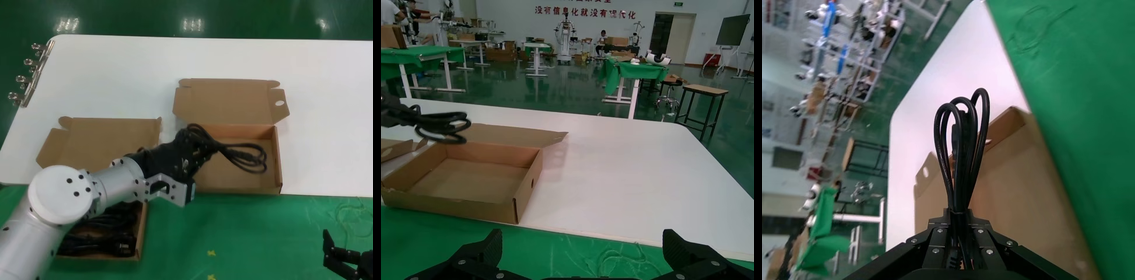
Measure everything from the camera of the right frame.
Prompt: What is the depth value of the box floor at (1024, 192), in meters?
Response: 0.339 meters.

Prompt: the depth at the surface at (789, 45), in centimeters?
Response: 367.8 centimeters.

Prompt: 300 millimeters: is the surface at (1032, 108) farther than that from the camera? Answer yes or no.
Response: Yes.

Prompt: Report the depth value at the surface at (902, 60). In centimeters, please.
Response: 310.9 centimeters.

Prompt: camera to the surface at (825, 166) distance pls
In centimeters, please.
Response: 482.8 centimeters.

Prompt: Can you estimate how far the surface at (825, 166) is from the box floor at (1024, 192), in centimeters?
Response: 526.3 centimeters.

